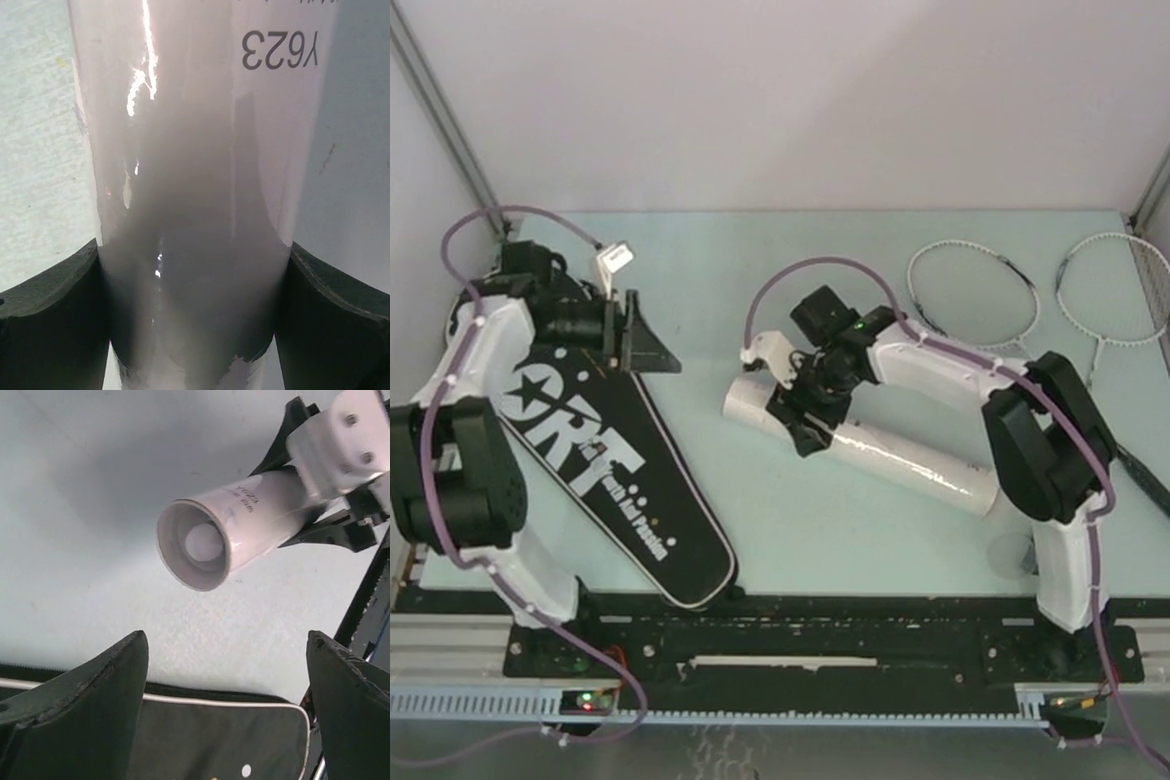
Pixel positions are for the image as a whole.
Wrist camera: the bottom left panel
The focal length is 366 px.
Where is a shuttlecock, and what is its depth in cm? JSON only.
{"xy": [203, 543], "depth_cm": 24.7}
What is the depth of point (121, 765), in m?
0.114
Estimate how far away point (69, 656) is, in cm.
26.3
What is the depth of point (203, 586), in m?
0.245
